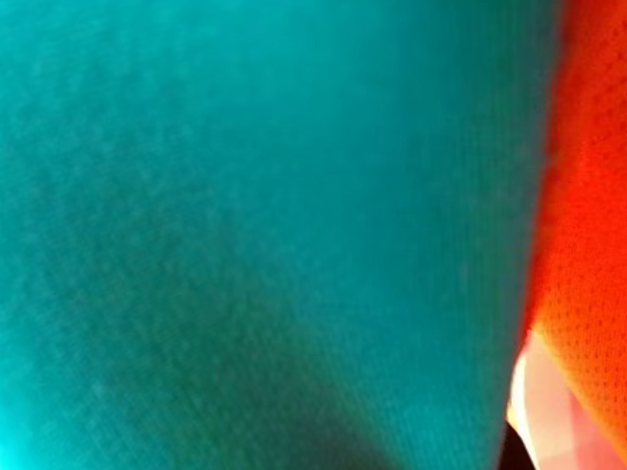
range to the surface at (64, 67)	0.052 m
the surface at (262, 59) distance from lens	0.054 m
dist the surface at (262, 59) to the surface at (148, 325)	0.028 m
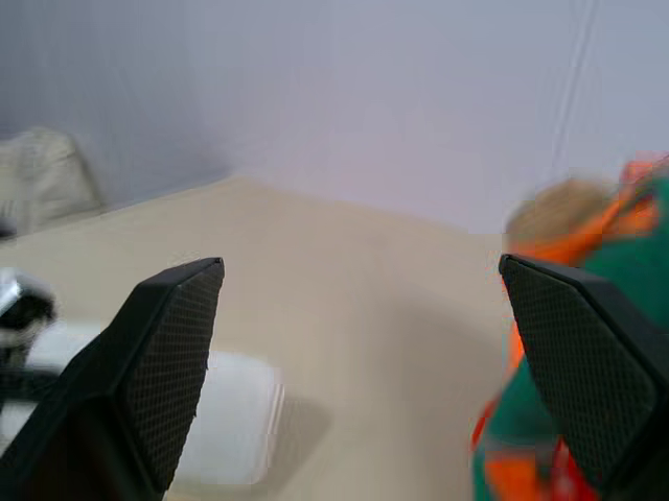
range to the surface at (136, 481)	0.063 m
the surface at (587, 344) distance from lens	0.068 m
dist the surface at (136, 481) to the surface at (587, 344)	0.076 m
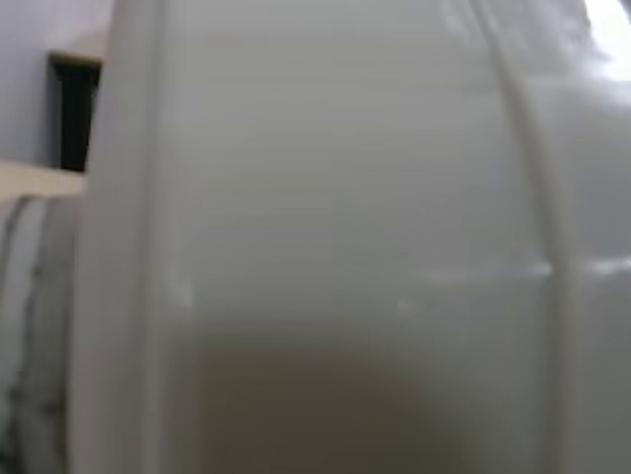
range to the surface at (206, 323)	0.053 m
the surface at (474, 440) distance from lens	0.057 m
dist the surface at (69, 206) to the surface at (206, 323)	0.018 m
